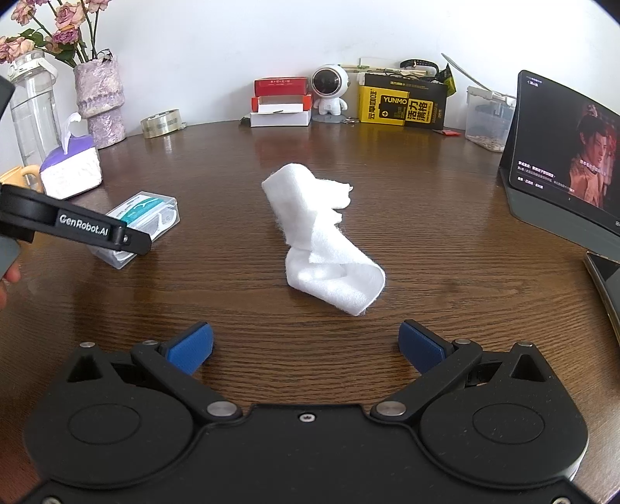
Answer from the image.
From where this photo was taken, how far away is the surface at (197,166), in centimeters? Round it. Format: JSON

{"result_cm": 37}

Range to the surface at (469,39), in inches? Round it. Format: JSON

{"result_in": 18}

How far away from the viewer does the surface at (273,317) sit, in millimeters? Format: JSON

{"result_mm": 162}

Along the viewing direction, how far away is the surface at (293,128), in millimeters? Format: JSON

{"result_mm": 523}

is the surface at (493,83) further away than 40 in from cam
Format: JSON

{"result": false}

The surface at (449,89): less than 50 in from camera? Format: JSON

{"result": true}

